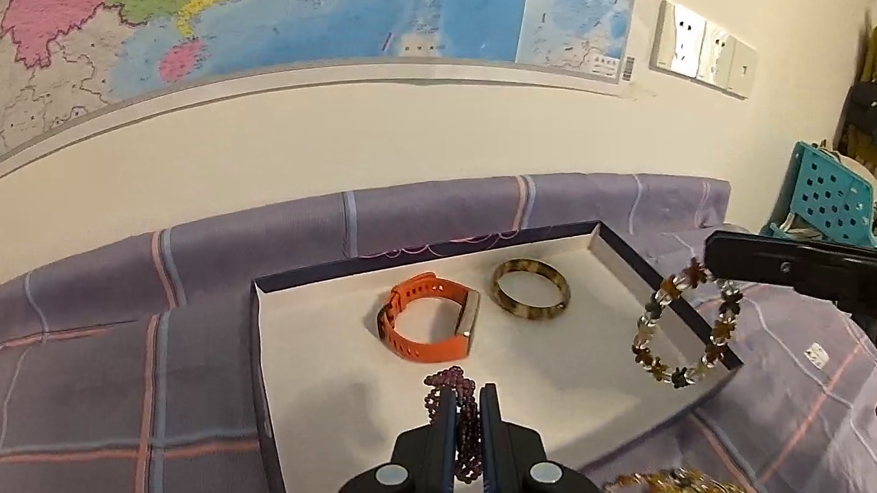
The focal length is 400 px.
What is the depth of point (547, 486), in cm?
7.4
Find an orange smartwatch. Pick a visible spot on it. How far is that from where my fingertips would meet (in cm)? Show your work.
Where the fingertips would meet: pixel (463, 400), depth: about 13.1 cm
Orange smartwatch: pixel (423, 284), depth: about 27.3 cm
Forward = object depth - fingertip depth = 27.3 - 13.1 = 14.2 cm
Right of the fingertips: about -2.8 cm
Down from the fingertips: about -4.3 cm
Distance = sqrt(forward^2 + right^2 + down^2) = sqrt(14.2^2 + (-2.8)^2 + (-4.3)^2) = 15.1 cm
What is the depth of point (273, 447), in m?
0.163
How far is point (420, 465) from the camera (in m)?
0.086
